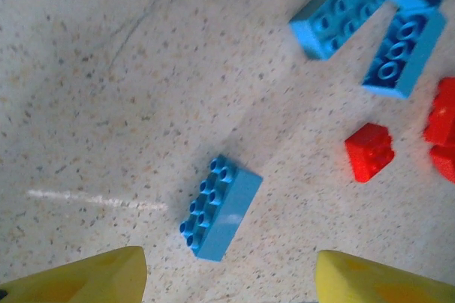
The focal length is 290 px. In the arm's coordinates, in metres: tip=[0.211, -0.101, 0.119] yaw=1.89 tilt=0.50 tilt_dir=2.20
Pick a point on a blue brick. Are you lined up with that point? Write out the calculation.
Blue brick: at (228, 190)
Going straight down, the gripper lands at: (152, 162)
Error right in the picture ≈ 0.038 m
Error up in the picture ≈ -0.015 m
Picture right, in the arm's axes = (cos(yaw), sin(yaw)) = (cos(1.89), sin(1.89)) = (-0.314, 0.949)
Picture up, in the arm's axes = (-sin(yaw), cos(yaw)) = (-0.949, -0.314)
Move = error right * picture right + error up * picture up = 0.038 * (-0.314, 0.949) + (-0.015) * (-0.949, -0.314) = (0.002, 0.041) m
New position = tip + move = (0.211, -0.101) + (0.002, 0.041) = (0.213, -0.060) m
Distance to move = sqrt(0.002^2 + 0.041^2) = 0.041 m
Lined up (within 0.02 m)? 0.041 >= 0.02, so no
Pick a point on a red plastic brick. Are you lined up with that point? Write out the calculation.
Red plastic brick: at (369, 147)
Going straight down, the gripper lands at: (152, 162)
Error right in the picture ≈ 0.170 m
Error up in the picture ≈ -0.008 m, ignoring height (the point only appears above the landing spot because of the viewpoint)
Picture right, in the arm's axes = (cos(yaw), sin(yaw)) = (cos(1.89), sin(1.89)) = (-0.314, 0.949)
Picture up, in the arm's axes = (-sin(yaw), cos(yaw)) = (-0.949, -0.314)
Move = error right * picture right + error up * picture up = 0.170 * (-0.314, 0.949) + (-0.008) * (-0.949, -0.314) = (-0.046, 0.164) m
New position = tip + move = (0.211, -0.101) + (-0.046, 0.164) = (0.165, 0.063) m
Distance to move = sqrt((-0.046)^2 + 0.164^2) = 0.170 m
Lined up (within 0.02 m)? 0.170 >= 0.02, so no
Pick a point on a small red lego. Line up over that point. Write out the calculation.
Small red lego: at (448, 158)
Going straight down, the gripper lands at: (152, 162)
Error right in the picture ≈ 0.291 m
Error up in the picture ≈ -0.035 m
Picture right, in the arm's axes = (cos(yaw), sin(yaw)) = (cos(1.89), sin(1.89)) = (-0.314, 0.949)
Picture up, in the arm's axes = (-sin(yaw), cos(yaw)) = (-0.949, -0.314)
Move = error right * picture right + error up * picture up = 0.291 * (-0.314, 0.949) + (-0.035) * (-0.949, -0.314) = (-0.058, 0.287) m
New position = tip + move = (0.211, -0.101) + (-0.058, 0.287) = (0.153, 0.186) m
Distance to move = sqrt((-0.058)^2 + 0.287^2) = 0.293 m
Lined up before moving (within 0.02 m)? 0.293 >= 0.02, so no
